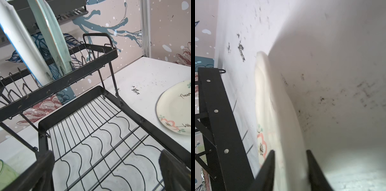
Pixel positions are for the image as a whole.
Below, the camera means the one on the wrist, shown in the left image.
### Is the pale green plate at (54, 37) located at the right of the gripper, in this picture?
nope

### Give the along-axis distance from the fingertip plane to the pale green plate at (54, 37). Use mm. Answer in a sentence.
The approach depth from the fingertips to the pale green plate at (54, 37) is about 124 millimeters.

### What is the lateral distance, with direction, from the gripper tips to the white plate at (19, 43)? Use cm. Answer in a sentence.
The sideways correction needed to align the end effector with the white plate at (19, 43) is 11.5 centimeters left.

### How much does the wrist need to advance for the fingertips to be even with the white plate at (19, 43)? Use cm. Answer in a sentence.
The approach depth from the fingertips to the white plate at (19, 43) is about 9.9 centimeters.

